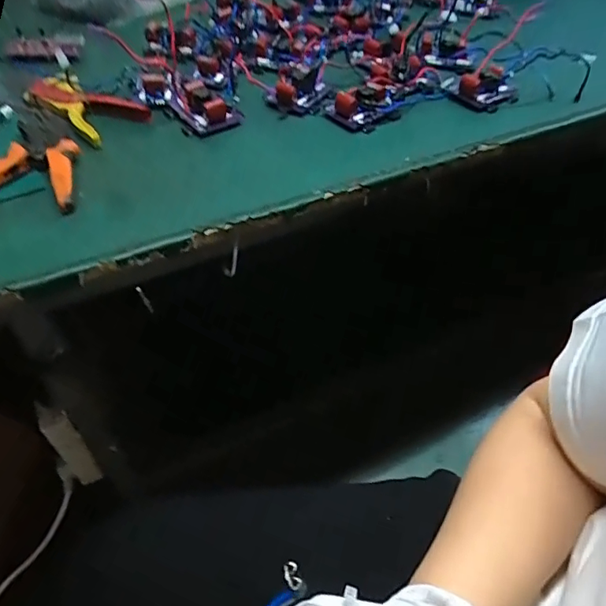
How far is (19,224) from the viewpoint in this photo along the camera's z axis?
0.536 m

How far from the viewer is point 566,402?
1.028 feet

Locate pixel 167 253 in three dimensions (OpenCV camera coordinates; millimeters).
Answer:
(-140, -51, 507)

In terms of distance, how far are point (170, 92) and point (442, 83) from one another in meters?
0.401

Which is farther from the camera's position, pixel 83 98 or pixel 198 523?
pixel 83 98

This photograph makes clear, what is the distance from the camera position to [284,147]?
2.209 feet

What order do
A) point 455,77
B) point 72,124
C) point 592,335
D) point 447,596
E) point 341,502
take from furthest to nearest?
1. point 455,77
2. point 72,124
3. point 341,502
4. point 592,335
5. point 447,596

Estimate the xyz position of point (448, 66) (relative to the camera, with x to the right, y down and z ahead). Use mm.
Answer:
(231, -374, 778)

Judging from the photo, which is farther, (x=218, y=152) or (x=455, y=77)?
(x=455, y=77)

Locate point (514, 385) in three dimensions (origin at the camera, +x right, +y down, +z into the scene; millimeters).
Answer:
(445, 174, 1036)

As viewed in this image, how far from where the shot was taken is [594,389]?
281 mm

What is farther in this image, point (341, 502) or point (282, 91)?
point (282, 91)

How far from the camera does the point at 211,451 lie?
3.037 feet

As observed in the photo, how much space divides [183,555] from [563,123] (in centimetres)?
74.3

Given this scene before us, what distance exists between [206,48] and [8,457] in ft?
2.864

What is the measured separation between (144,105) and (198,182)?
0.125 meters

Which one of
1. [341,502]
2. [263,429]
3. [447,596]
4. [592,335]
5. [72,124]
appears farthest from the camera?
[263,429]

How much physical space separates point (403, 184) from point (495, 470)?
372mm

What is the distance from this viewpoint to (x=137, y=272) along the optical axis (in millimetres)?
508

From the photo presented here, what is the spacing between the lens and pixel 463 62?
0.782 meters

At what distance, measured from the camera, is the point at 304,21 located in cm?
86.4

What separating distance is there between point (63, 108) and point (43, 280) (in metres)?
0.307

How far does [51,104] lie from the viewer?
650mm
